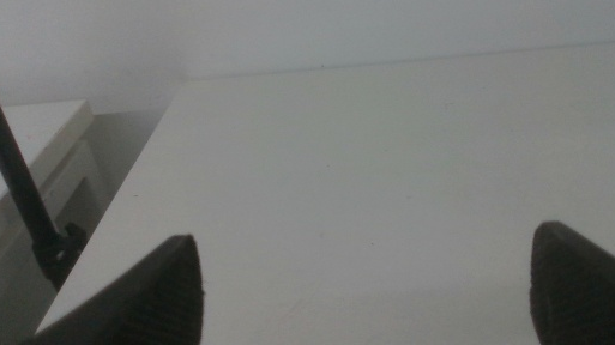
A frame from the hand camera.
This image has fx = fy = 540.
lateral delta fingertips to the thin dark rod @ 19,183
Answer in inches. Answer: 10 left
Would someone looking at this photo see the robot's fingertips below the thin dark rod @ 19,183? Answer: yes
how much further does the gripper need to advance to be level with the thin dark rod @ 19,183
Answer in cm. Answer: 28
